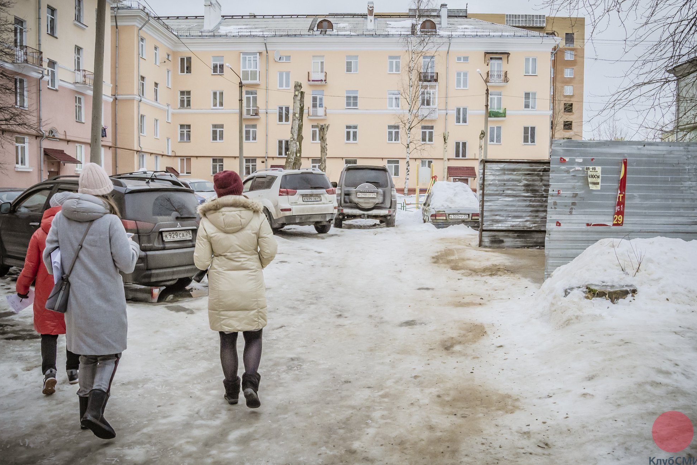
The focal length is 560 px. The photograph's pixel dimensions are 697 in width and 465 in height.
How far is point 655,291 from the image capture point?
5.96 metres

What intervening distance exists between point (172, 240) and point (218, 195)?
11.3 ft

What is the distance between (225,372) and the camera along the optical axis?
446cm

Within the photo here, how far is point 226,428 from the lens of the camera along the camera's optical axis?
158 inches

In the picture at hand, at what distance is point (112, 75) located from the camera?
132 feet

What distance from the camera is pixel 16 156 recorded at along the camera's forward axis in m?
27.1

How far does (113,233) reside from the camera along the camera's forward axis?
3.77m

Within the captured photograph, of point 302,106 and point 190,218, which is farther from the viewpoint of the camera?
point 302,106

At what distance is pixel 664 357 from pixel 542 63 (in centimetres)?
4730

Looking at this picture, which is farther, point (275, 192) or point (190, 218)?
point (275, 192)

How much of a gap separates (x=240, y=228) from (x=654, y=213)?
6941mm

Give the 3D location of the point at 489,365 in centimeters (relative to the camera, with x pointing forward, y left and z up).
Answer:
(544, -138, -130)

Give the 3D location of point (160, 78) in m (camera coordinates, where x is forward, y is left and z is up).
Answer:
(44.94, 15.25, 12.41)

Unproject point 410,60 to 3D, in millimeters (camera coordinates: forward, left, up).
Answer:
(44032, -4935, 13582)

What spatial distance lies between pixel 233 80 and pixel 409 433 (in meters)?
47.2

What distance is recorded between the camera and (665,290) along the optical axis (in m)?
5.92

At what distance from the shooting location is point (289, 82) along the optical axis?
4782 centimetres

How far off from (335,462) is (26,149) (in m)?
29.7

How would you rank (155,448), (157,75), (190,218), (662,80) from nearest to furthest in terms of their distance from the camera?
(155,448) < (662,80) < (190,218) < (157,75)

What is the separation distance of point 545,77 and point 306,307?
148ft

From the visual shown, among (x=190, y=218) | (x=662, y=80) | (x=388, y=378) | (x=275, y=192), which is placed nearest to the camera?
(x=388, y=378)

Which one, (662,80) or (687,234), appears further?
(687,234)

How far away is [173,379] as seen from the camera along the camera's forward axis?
16.5ft
